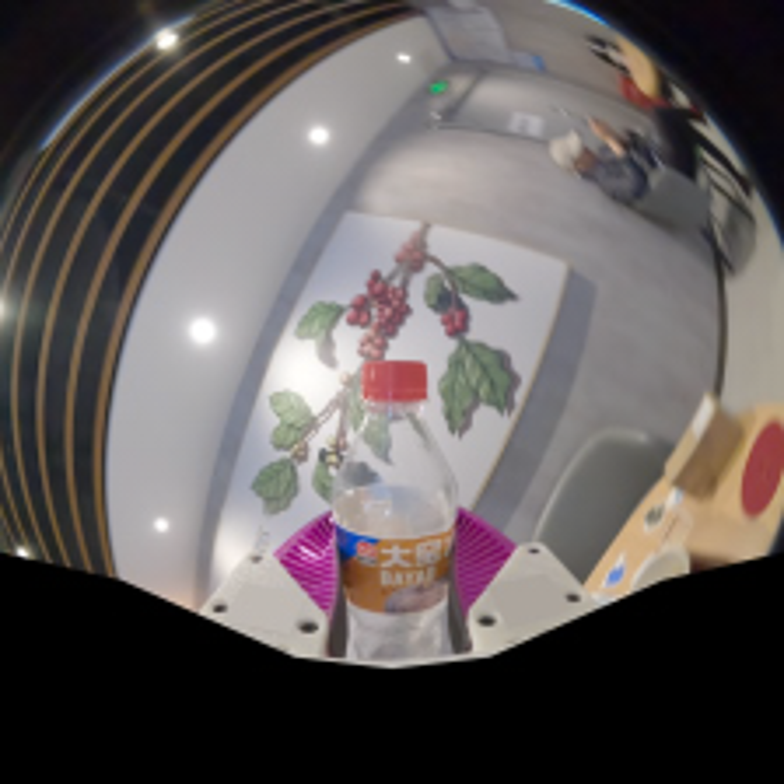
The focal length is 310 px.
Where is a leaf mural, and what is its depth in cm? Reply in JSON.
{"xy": [477, 372], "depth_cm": 116.5}
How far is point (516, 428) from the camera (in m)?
1.114
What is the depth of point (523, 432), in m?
1.104
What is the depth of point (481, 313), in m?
1.189
